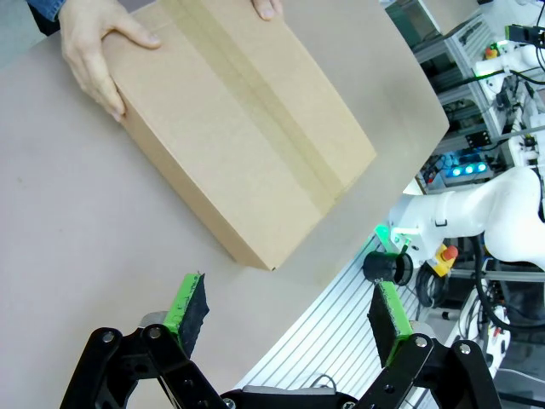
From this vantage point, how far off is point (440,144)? 169 cm.
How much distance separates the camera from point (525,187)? 50 cm.
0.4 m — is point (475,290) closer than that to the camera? No.
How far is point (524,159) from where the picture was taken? 135 cm.
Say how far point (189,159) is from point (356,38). 52 cm.
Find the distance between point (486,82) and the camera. 122 cm.
